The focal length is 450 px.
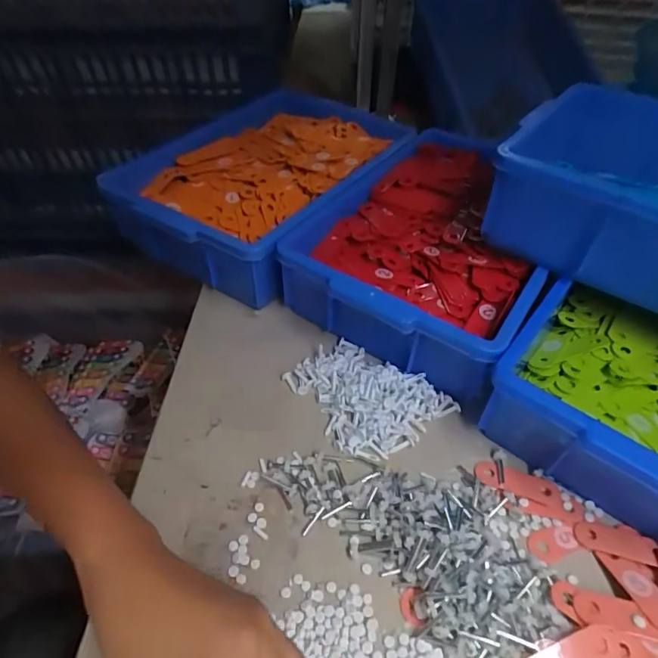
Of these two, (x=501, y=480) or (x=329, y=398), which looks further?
(x=329, y=398)

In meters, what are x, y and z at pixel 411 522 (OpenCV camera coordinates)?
(0.064, 0.151, 0.355)

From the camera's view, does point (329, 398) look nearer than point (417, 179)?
Yes

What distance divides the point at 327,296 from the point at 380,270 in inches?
3.07

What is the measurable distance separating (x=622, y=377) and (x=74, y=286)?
3.346ft

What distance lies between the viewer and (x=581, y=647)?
300mm

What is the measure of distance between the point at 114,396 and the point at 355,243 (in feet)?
2.521

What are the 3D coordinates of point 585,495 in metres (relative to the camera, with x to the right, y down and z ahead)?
(0.215, 0.140, 0.383)

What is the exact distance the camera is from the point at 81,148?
94.5 cm

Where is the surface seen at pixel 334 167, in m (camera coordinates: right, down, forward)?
(0.007, -0.200, 0.562)

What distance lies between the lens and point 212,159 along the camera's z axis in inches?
22.69

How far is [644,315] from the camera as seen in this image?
46.1 centimetres

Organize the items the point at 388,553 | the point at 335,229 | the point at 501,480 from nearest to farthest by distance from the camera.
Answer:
the point at 388,553 → the point at 501,480 → the point at 335,229

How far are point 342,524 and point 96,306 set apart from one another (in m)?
0.879

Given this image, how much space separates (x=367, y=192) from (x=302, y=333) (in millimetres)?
192

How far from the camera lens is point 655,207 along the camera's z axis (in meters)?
0.344

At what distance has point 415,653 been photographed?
0.310 meters

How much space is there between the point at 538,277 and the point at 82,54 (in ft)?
2.705

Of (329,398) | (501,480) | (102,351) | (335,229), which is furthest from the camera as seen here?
(102,351)

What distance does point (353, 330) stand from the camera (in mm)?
473

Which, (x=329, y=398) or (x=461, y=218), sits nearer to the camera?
(x=329, y=398)

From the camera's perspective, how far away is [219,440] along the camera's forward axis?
41.7cm

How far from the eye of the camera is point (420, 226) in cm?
51.4
